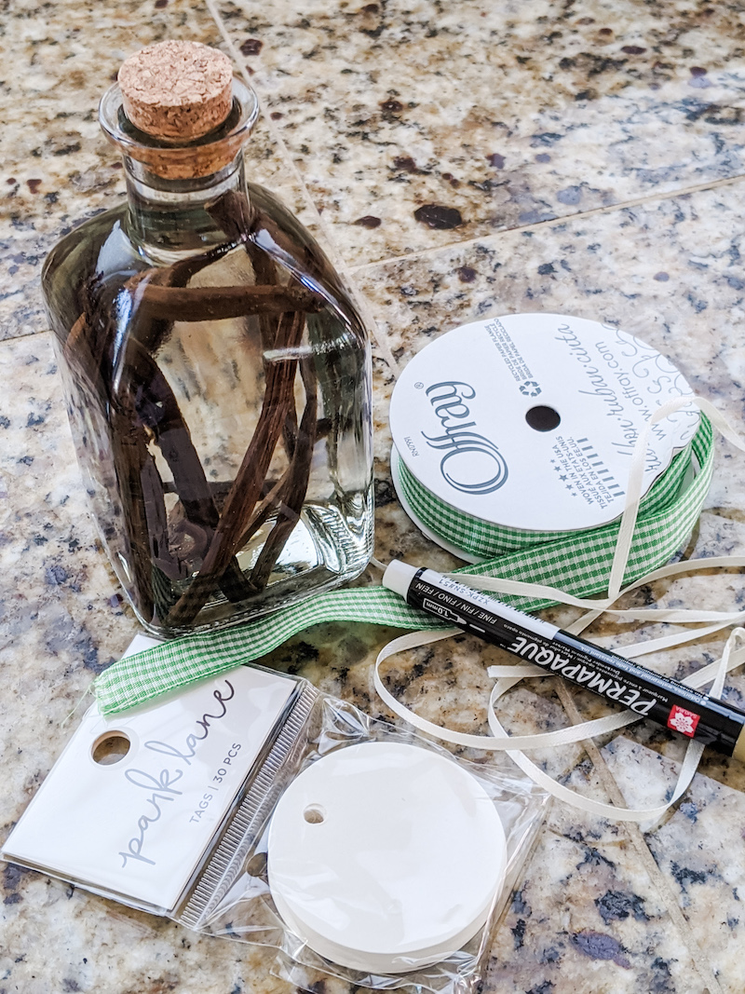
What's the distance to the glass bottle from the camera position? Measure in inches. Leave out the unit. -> 15.7
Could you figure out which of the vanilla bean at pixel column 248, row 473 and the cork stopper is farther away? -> vanilla bean
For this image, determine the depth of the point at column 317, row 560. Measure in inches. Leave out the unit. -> 18.1
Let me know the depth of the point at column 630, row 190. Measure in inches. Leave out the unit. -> 23.9
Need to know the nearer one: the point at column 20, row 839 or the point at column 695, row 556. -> point at column 20, row 839
